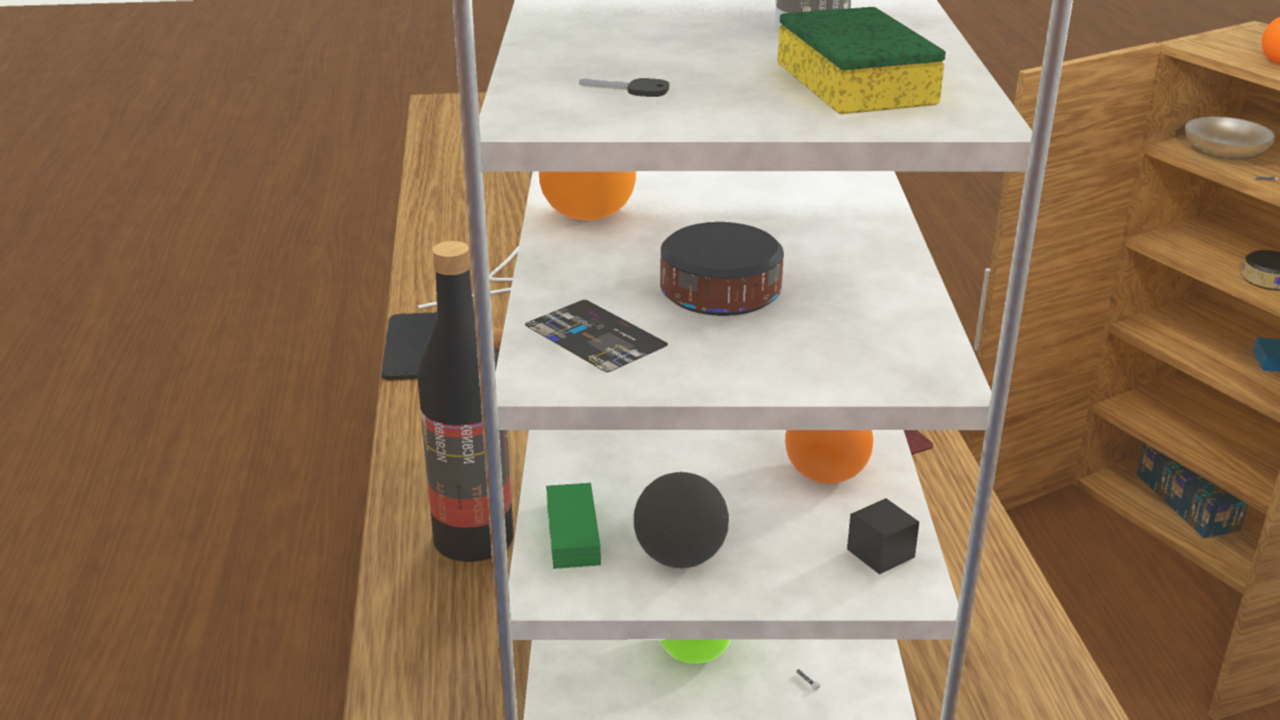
[request] Out of the spot at pixel (376, 193) and the phone at (406, 344), which one is the farther away?
[reply] The spot at pixel (376, 193) is deeper.
[request] What's the distance between the key at (633, 86) and the phone at (406, 344), in inches?
[reply] Looks like 33.0 inches.
[request] Which is the far one, the spot at pixel (507, 8) or the sponge at (860, 59)?
[reply] The spot at pixel (507, 8) is more distant.
[request] As seen in the photo, which lies farther from the camera: the ball at (681, 520) or the spot at pixel (719, 706)?
[reply] It would be the spot at pixel (719, 706).
[request] Compute the depth of the key at (633, 86) in camera coordinates. Use inches.
[reply] The depth is 30.6 inches.
[request] Determine whether the spot at pixel (239, 141) or the spot at pixel (895, 255) is closer to the camera.
[reply] That's the spot at pixel (895, 255).
[request] Say how far the sponge at (860, 59) is from the ball at (681, 520). Use inches.
[reply] Around 12.9 inches.
